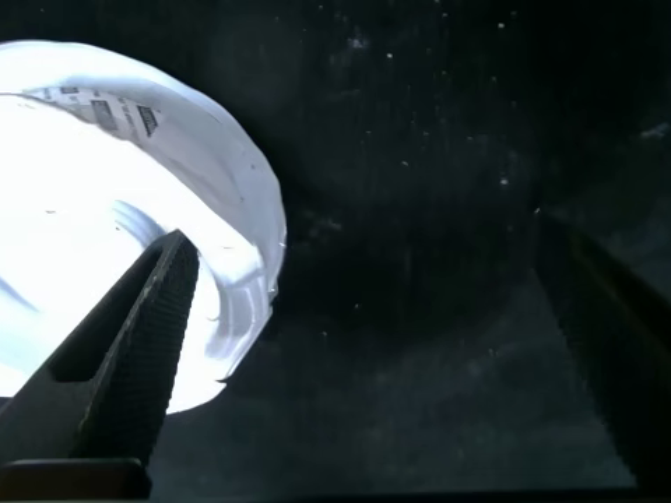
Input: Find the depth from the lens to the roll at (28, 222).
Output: 0.120 m.
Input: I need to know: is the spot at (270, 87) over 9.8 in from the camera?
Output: No.
